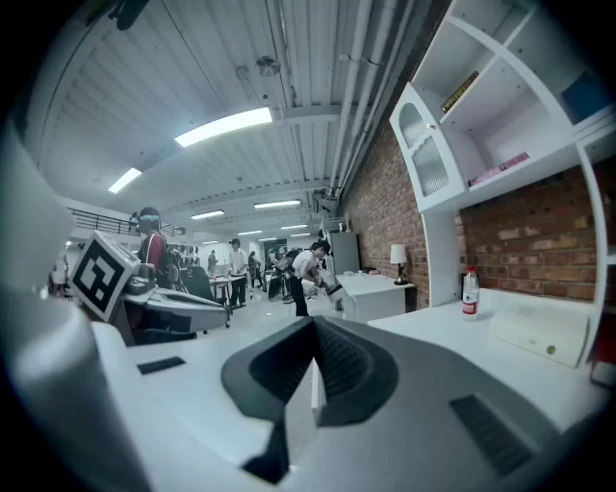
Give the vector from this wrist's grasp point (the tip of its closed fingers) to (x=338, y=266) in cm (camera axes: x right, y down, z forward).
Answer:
(51.2, 37.7, 267.4)

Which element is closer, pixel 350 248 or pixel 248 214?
pixel 350 248

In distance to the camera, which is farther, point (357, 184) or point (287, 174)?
point (287, 174)

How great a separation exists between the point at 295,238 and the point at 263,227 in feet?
3.255

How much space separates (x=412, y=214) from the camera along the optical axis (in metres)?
1.141

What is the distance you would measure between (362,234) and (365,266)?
0.597 meters

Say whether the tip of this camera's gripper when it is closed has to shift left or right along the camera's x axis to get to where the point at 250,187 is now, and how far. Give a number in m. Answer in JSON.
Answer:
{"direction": "left", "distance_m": 1.574}

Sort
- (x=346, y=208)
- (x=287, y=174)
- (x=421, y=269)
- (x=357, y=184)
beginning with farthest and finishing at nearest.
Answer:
(x=346, y=208), (x=287, y=174), (x=357, y=184), (x=421, y=269)

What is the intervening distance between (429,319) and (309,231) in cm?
373.8

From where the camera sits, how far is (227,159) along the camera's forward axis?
2.211 meters

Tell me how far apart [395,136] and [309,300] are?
370.6 centimetres

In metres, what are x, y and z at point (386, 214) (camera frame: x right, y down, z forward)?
(0.895, -0.362, 1.627)

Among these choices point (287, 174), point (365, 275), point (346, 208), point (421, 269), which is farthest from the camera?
point (346, 208)

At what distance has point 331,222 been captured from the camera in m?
3.433

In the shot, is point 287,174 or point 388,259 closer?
point 388,259

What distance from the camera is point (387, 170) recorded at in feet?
4.699

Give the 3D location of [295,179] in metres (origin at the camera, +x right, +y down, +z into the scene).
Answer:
(-0.387, -1.547, 3.239)

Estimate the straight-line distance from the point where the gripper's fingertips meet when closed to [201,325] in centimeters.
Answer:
13.5

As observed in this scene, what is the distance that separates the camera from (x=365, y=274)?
2.144 m

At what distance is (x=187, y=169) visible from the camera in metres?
2.153

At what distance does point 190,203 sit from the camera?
351.3 cm

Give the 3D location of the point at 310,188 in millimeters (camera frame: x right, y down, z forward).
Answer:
(-48, -1367, 3409)

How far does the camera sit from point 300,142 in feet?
6.968

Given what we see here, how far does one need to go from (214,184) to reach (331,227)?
3.017 m

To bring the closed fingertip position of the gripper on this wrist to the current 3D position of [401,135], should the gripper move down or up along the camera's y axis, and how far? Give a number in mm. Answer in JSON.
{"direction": "up", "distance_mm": 691}

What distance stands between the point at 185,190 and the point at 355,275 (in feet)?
14.276

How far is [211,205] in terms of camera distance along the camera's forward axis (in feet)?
11.539
